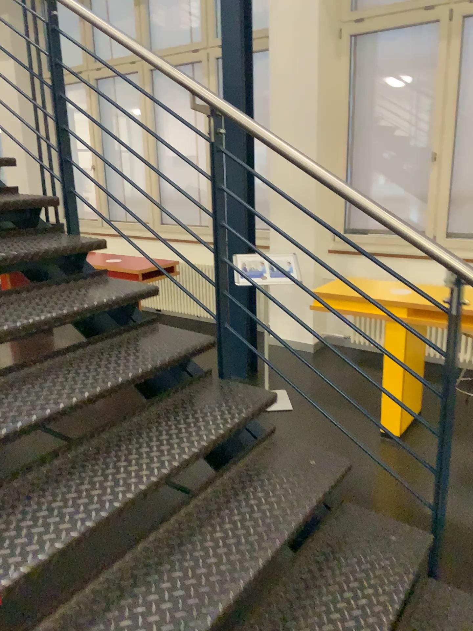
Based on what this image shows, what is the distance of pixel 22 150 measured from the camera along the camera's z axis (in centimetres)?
254

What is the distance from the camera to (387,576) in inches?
59.0

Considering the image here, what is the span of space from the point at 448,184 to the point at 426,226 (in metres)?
0.37

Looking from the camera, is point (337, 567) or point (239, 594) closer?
point (239, 594)

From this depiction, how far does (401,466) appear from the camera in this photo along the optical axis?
9.40 ft

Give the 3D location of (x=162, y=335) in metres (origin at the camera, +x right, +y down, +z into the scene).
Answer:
(-0.28, 0.10, 2.05)

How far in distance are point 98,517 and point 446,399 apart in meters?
1.07

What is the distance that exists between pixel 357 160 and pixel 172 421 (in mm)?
3636

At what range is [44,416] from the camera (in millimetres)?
1468

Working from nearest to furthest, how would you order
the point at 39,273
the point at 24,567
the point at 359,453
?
the point at 24,567, the point at 39,273, the point at 359,453

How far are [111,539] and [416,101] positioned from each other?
390cm

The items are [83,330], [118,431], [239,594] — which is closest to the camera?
[239,594]

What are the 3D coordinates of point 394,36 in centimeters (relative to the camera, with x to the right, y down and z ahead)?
(129, -221, 425)

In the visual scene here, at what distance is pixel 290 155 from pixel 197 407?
2.92ft

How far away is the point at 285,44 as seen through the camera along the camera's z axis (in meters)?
4.27

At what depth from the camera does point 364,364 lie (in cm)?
404

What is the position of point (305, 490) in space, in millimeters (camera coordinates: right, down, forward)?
(219, 569, 1637)

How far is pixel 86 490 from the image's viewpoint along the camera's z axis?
1.35 metres

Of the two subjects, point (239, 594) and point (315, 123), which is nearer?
point (239, 594)

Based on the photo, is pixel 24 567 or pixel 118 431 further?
pixel 118 431

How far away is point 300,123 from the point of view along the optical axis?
4.47 metres

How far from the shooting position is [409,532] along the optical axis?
1.67m

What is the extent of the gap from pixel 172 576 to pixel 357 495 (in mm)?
1590
